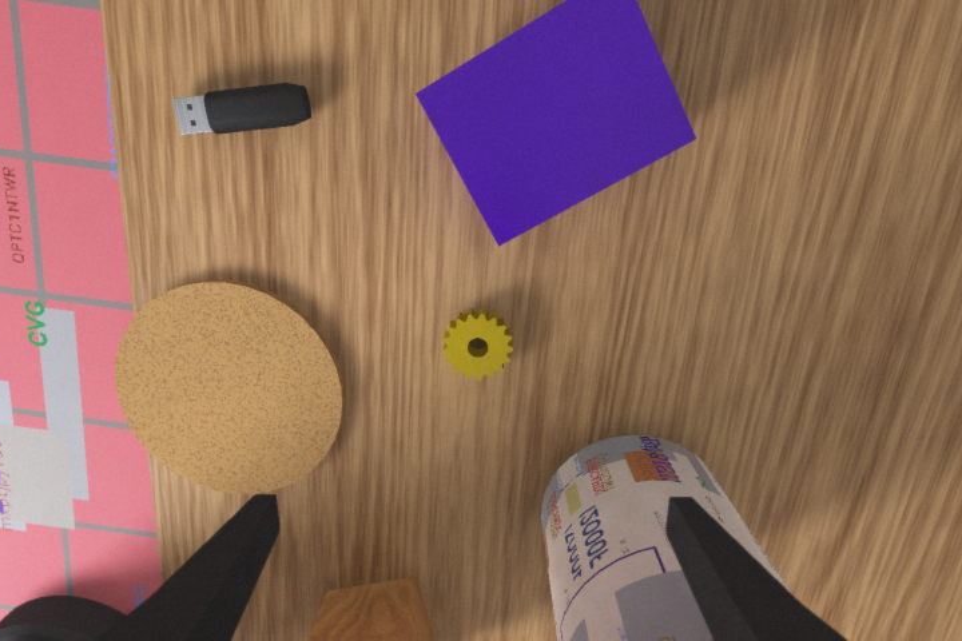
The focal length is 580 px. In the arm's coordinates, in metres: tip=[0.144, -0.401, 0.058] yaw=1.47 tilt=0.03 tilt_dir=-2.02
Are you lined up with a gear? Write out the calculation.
Gear: at (477, 357)
Going straight down, the gripper lands at: (479, 360)
Error right in the image ≈ 0.000 m
Error up in the image ≈ 0.001 m
Image right, in the arm's axes = (cos(yaw), sin(yaw)) = (cos(1.47), sin(1.47)) = (0.101, 0.995)
Image up, in the arm's axes = (-sin(yaw), cos(yaw)) = (-0.995, 0.101)
Move = error right · image right + error up · image up = 0.000 · (0.101, 0.995) + 0.001 · (-0.995, 0.101) = (-0.001, 0.000) m
Target = tip + move = (0.144, -0.401) + (-0.001, 0.000) = (0.143, -0.401) m
Distance to move = √((-0.001)² + 0.000²) = 0.001 m
Lined up (within 0.02 m)? 0.001 < 0.02, so yes
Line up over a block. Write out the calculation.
Block: at (557, 112)
Going straight down, the gripper lands at: (479, 360)
Error right in the image ≈ 0.023 m
Error up in the image ≈ 0.088 m
Image right, in the arm's axes = (cos(yaw), sin(yaw)) = (cos(1.47), sin(1.47)) = (0.101, 0.995)
Image up, in the arm's axes = (-sin(yaw), cos(yaw)) = (-0.995, 0.101)
Move = error right · image right + error up · image up = 0.023 · (0.101, 0.995) + 0.088 · (-0.995, 0.101) = (-0.085, 0.032) m
Target = tip + move = (0.144, -0.401) + (-0.085, 0.032) = (0.059, -0.369) m
Distance to move = √((-0.085)² + 0.032²) = 0.091 m
Lined up before moving (within 0.02 m)? 0.091 ≥ 0.02, so no
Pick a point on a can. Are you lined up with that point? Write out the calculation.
Can: at (627, 540)
Going straight down, the gripper lands at: (479, 360)
Error right in the image ≈ 0.047 m
Error up in the image ≈ -0.037 m
Image right, in the arm's axes = (cos(yaw), sin(yaw)) = (cos(1.47), sin(1.47)) = (0.101, 0.995)
Image up, in the arm's axes = (-sin(yaw), cos(yaw)) = (-0.995, 0.101)
Move = error right · image right + error up · image up = 0.047 · (0.101, 0.995) + (-0.037) · (-0.995, 0.101) = (0.042, 0.043) m
Target = tip + move = (0.144, -0.401) + (0.042, 0.043) = (0.186, -0.358) m
Distance to move = √(0.042² + 0.043²) = 0.060 m
Lined up (within 0.02 m)? 0.060 ≥ 0.02, so no
